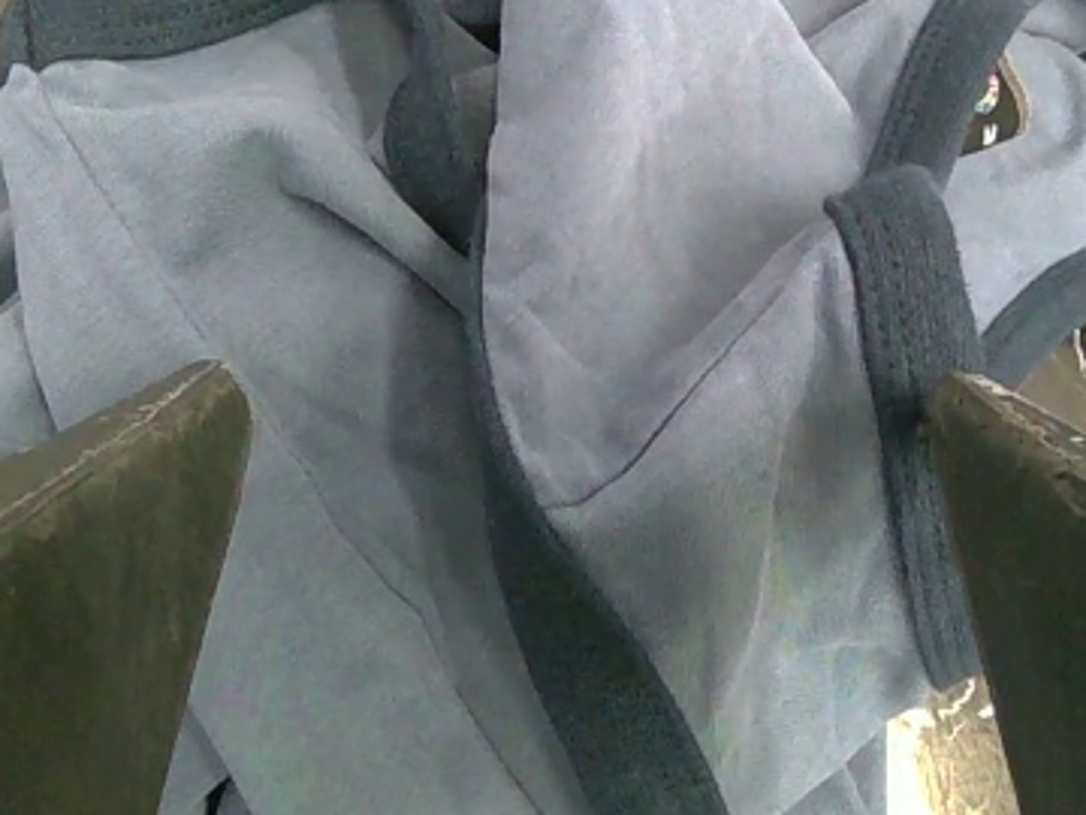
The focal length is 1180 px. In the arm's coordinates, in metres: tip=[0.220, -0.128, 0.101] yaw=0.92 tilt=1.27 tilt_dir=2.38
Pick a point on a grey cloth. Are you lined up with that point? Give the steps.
Grey cloth: pixel (574, 221)
Going straight down, the gripper lands at: (585, 407)
Error right in the picture ≈ -0.001 m
Error up in the picture ≈ 0.027 m
Picture right, in the arm's axes = (cos(yaw), sin(yaw)) = (cos(0.92), sin(0.92)) = (0.606, 0.796)
Picture up, in the arm's axes = (-sin(yaw), cos(yaw)) = (-0.796, 0.606)
Move = error right × picture right + error up × picture up = -0.001 × (0.606, 0.796) + 0.027 × (-0.796, 0.606) = (-0.022, 0.016) m
Goal = tip + move = (0.220, -0.128) + (-0.022, 0.016) = (0.198, -0.112) m
Distance to move = √((-0.022)² + 0.016²) = 0.027 m
Lined up (within 0.02 m)? 0.027 ≥ 0.02, so no
